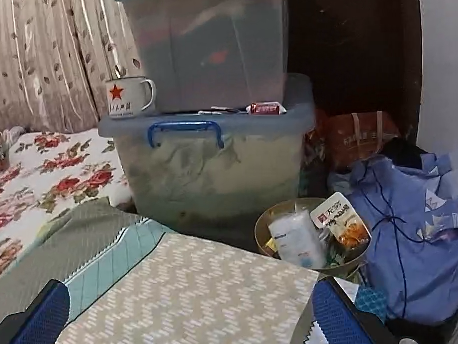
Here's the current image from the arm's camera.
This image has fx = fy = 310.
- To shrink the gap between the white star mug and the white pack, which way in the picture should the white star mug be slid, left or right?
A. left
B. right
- B
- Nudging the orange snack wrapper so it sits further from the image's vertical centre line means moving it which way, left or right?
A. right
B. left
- A
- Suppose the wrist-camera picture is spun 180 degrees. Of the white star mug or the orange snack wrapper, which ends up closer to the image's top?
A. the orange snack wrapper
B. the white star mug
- A
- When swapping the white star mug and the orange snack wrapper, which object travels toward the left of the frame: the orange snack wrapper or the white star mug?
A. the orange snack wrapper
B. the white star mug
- A
